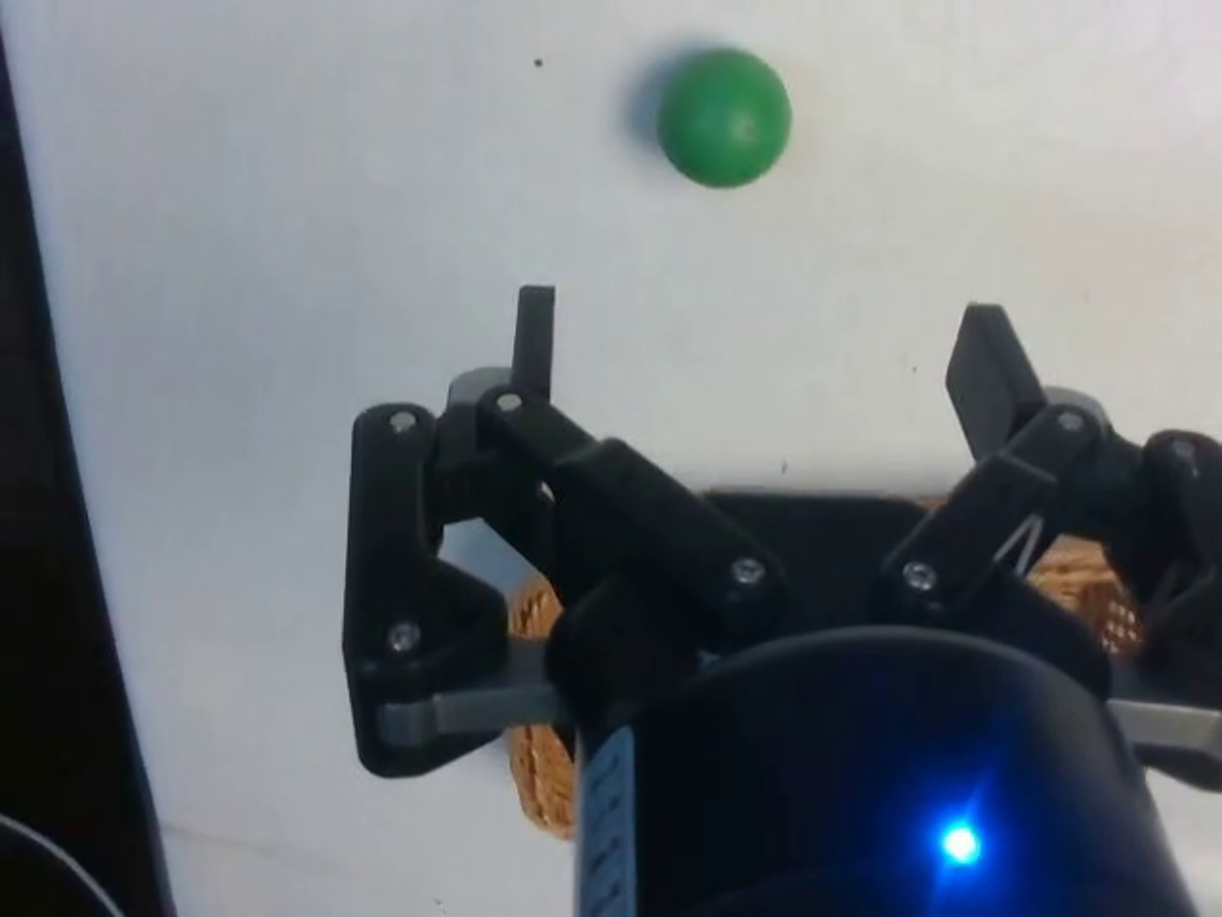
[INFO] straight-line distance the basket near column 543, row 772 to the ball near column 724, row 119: 12.3 inches
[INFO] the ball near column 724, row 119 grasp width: 1.7 inches
